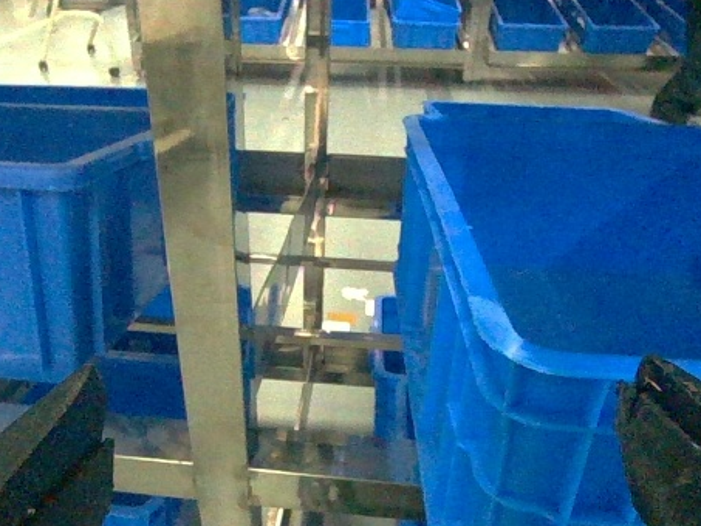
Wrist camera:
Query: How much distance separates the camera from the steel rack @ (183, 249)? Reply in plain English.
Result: It's 0.33 meters away.
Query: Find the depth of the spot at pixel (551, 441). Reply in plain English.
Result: Approximately 0.25 meters.
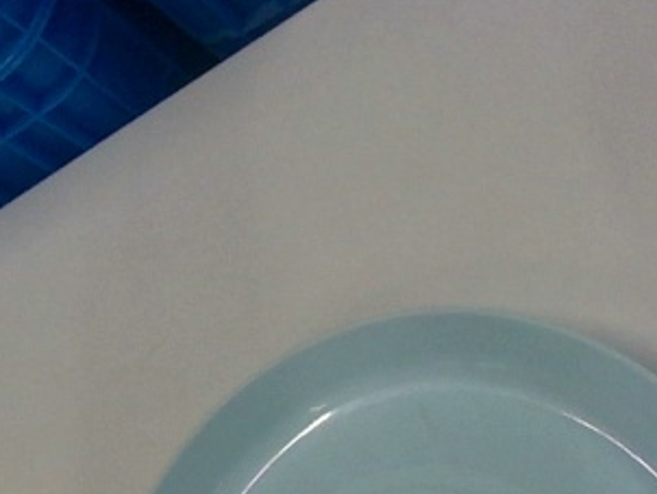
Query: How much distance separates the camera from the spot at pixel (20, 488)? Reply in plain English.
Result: It's 0.32 meters away.
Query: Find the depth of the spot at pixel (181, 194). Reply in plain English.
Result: Approximately 0.34 meters.
